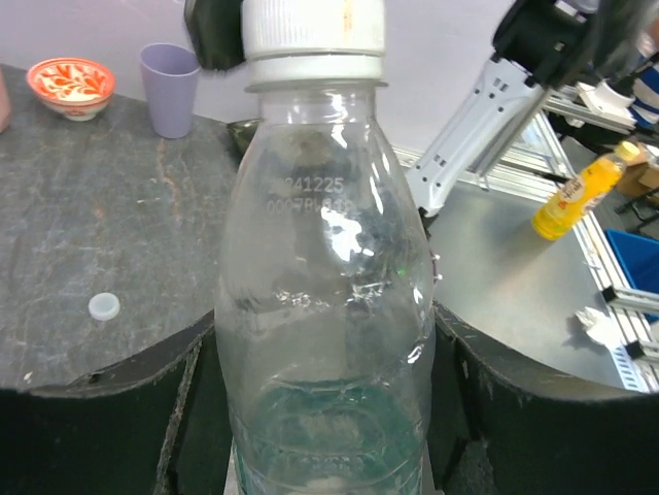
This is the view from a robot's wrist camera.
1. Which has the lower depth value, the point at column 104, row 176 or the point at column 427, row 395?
Between the point at column 104, row 176 and the point at column 427, row 395, the one closer to the camera is the point at column 427, row 395.
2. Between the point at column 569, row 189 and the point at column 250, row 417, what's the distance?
From the point at column 569, row 189 to the point at column 250, row 417 it is 80.3 cm.
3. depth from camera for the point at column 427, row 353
The depth of the point at column 427, row 353 is 10.1 cm.
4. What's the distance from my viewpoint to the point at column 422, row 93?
From the viewpoint of this photo, the point at column 422, row 93 is 75.6 cm away.
